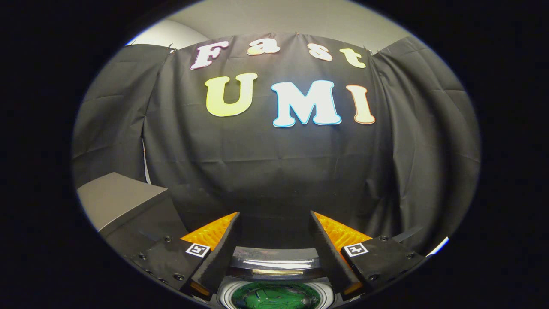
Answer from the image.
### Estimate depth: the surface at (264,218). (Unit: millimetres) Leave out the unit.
763

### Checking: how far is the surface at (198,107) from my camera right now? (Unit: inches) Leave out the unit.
26.8

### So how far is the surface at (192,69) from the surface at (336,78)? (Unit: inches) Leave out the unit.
38.0

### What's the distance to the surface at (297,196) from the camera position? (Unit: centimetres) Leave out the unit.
73.4

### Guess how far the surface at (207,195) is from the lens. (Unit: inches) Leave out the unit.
29.5

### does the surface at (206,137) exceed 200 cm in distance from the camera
no

